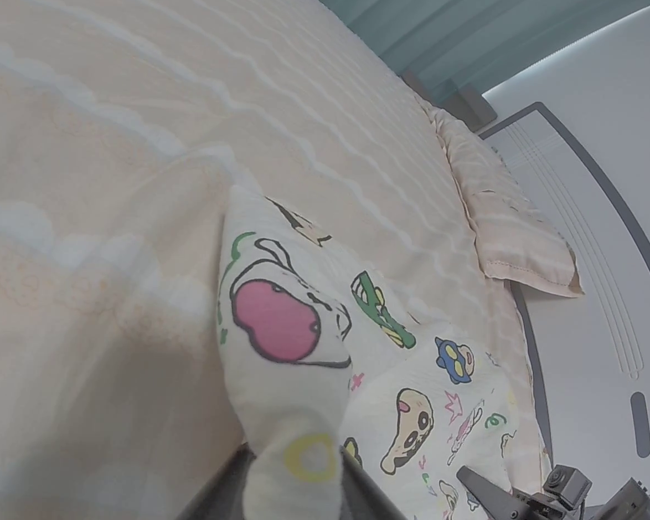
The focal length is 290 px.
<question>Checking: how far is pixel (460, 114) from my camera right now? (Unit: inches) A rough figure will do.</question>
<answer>Its depth is about 53 in.</answer>
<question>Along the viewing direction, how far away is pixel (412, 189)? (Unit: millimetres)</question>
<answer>It's roughly 396 mm from the lens.</answer>
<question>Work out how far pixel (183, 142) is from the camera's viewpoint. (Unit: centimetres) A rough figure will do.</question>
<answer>It's roughly 14 cm from the lens.</answer>
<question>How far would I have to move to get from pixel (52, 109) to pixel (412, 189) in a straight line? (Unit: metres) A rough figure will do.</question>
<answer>Around 0.39 m, point to point.</answer>
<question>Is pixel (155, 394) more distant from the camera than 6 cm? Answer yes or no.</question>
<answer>Yes</answer>
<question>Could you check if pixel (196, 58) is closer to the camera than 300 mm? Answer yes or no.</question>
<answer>Yes</answer>
